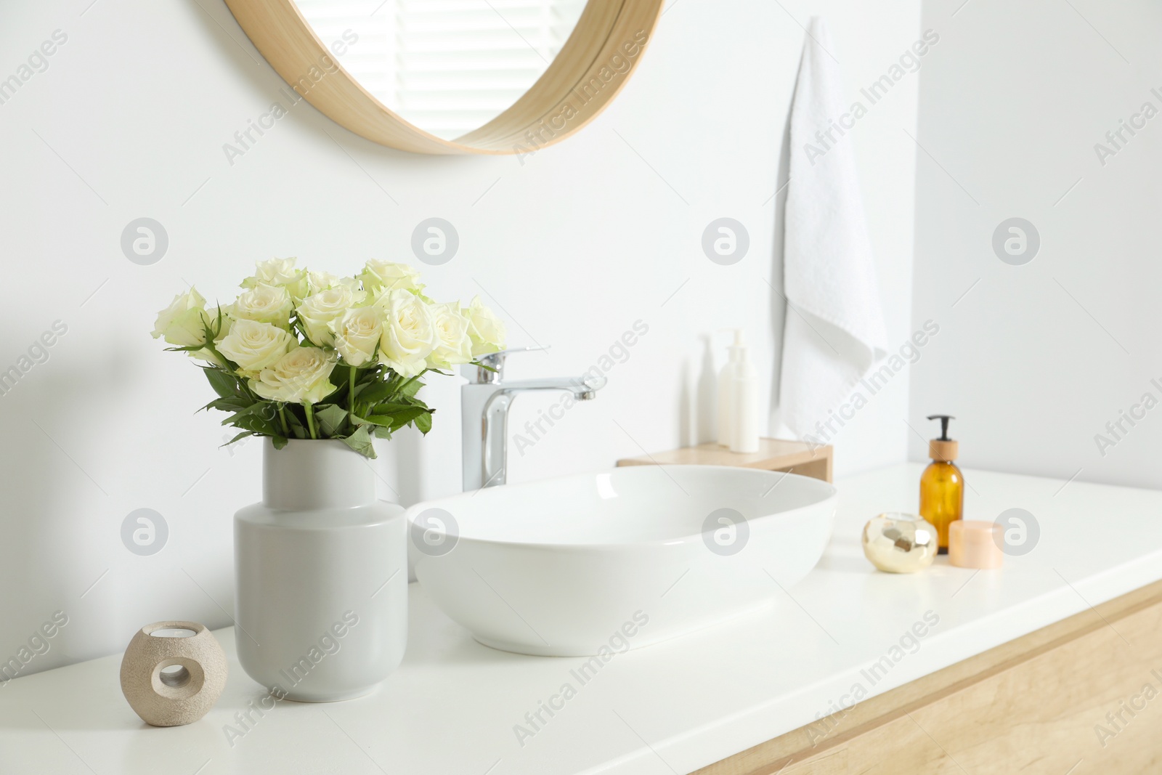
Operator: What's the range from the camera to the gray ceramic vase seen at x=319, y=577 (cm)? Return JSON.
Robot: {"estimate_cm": 128.2}
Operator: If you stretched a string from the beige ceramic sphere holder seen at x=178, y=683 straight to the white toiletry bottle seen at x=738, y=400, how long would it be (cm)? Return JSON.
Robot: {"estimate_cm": 90.4}
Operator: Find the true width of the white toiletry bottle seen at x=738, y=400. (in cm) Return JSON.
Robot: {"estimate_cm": 5.1}
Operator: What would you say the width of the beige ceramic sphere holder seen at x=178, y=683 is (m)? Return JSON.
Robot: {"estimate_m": 0.088}
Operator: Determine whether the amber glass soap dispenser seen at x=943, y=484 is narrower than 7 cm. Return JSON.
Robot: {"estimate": true}
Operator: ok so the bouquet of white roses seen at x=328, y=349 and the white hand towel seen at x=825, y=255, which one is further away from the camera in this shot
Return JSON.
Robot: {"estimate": "white hand towel"}
